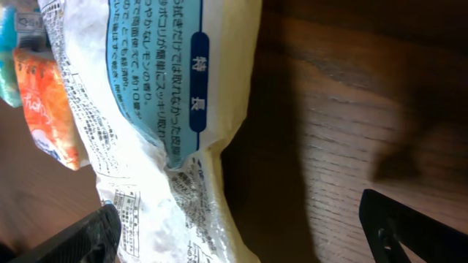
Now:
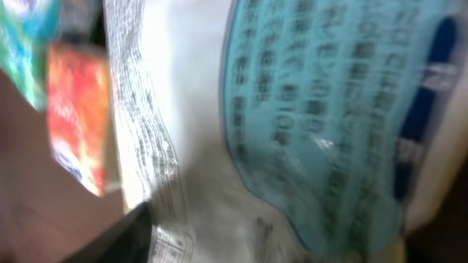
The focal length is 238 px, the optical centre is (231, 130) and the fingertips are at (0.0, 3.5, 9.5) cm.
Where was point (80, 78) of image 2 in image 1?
[40, 79]
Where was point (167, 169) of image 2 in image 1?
[109, 139]
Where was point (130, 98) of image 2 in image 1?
[70, 90]
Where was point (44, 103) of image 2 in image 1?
[18, 101]
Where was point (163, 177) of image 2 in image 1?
[107, 145]
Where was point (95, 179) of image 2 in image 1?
[69, 156]
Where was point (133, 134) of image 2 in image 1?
[80, 116]
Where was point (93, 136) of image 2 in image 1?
[60, 124]
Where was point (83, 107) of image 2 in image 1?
[48, 101]
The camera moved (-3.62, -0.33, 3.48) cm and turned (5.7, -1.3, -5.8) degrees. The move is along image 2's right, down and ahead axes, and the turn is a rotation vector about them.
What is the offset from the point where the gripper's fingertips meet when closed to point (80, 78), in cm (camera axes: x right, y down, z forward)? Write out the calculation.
Match in image 1: (40, 79)
Lens distortion: small
With the camera's turn undone = (40, 79) rotated by (-5.7, 1.3, 5.8) degrees = (57, 86)
Shift in x = 57 - 80 = -23 px
Pixels from centre = 57 - 231 = -174 px
Depth = (focal length × move right - pixels from centre × move ahead) / shift = (238 × (-3.62) - (-174) × 3.48) / (-23) = (-861.56 - (-605.52)) / (-23) = -256.04 / (-23) = 11.1 cm
Right of the camera ≈ -7.2 cm
Down from the camera ≈ -2.4 cm
From the fingertips = (right, down, depth) - fingertips = (-7.2, -2.4, 11.1) - (0.0, 3.5, 9.5) = (-7.2, -5.9, 1.6) cm
Between the fingers? no
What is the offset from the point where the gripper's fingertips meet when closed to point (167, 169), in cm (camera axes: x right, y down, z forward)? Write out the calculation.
Match in image 1: (109, 139)
Lens distortion: small
With the camera's turn undone = (109, 139) rotated by (-5.7, 1.3, 5.8) degrees = (114, 151)
Shift in x = 114 - 167 = -53 px
Pixels from centre = 114 - 231 = -117 px
Depth = (focal length × move right - pixels from centre × move ahead) / shift = (238 × (-3.62) - (-117) × 3.48) / (-53) = (-861.56 - (-407.16)) / (-53) = -454.4 / (-53) = 8.6 cm
Right of the camera = (x - centre x) × depth / focal length = (167 - 231) × 8.6 / 238 = -2.3 cm
Down from the camera = (y - centre y) × depth / focal length = (169 - 130) × 8.6 / 238 = 1.4 cm
From the fingertips = (right, down, depth) - fingertips = (-2.3, 1.4, 8.6) - (0.0, 3.5, 9.5) = (-2.3, -2.1, -0.9) cm
Between the fingers? no
